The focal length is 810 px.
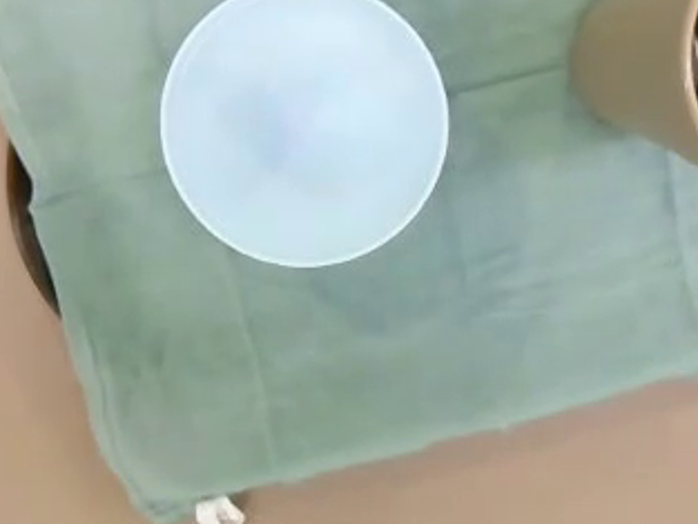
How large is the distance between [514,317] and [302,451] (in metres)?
0.123

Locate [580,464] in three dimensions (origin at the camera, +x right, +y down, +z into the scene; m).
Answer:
(0.124, 0.109, 0.414)

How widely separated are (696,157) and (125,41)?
0.829 feet

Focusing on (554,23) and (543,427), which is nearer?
(554,23)

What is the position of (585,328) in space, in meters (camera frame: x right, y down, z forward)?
(0.115, 0.032, 0.382)

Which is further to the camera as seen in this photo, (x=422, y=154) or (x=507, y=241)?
(x=507, y=241)

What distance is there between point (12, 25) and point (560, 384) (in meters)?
0.311

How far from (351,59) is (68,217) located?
0.153 m

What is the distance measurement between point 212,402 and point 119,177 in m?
0.119

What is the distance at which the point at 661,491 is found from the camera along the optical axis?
0.418 metres

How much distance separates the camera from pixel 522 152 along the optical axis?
1.210 feet

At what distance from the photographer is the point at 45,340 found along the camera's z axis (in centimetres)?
40.1

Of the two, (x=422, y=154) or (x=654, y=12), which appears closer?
(x=654, y=12)

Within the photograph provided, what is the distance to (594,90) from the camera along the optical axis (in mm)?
321

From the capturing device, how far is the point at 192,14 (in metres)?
0.354

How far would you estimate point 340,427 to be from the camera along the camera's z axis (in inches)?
15.45

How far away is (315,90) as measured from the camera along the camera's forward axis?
12.95 inches

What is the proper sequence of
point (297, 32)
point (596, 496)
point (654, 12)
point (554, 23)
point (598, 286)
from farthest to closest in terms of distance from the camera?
1. point (596, 496)
2. point (598, 286)
3. point (554, 23)
4. point (297, 32)
5. point (654, 12)

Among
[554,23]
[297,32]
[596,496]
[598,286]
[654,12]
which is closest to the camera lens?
[654,12]

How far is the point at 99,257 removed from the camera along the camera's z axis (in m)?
0.376

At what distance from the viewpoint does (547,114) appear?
0.363 meters

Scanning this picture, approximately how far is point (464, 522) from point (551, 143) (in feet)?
0.683

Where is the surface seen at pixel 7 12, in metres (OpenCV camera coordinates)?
(-0.158, -0.115, 0.340)
